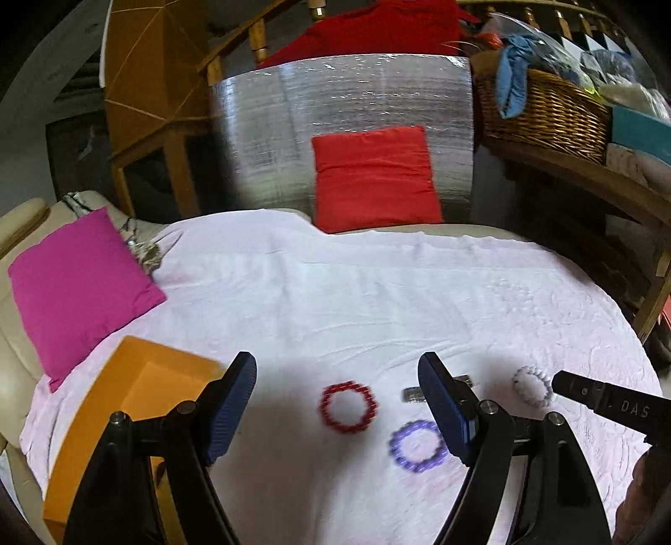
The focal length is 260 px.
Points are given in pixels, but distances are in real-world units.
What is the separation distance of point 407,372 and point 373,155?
2.421ft

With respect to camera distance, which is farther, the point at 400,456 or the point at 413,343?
the point at 413,343

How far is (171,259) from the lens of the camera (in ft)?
1.92

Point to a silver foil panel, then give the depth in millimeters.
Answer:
(336, 126), 817 millimeters

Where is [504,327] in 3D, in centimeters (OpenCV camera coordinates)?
(24.4, 5.6, 30.9)

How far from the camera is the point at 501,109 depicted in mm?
412

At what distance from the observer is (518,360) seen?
26.0 cm

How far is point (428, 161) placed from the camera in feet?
2.54

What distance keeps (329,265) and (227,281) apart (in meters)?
0.23

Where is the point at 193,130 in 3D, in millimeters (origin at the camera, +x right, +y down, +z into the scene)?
(-546, -611, 752)

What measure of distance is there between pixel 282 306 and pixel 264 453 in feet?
0.80

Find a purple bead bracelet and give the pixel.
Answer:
[417,447]

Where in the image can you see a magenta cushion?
(80, 289)

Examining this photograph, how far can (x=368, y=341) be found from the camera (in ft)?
1.07

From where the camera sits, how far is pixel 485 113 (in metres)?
0.57

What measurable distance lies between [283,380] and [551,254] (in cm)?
63.0

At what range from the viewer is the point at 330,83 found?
0.71 meters

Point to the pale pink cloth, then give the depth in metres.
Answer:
(336, 294), 0.427 metres

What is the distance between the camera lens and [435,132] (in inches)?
30.55

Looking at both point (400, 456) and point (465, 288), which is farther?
point (465, 288)

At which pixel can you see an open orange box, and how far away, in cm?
(139, 390), 27.6 cm

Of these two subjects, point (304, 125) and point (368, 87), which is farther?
point (304, 125)

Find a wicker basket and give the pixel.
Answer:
(541, 109)
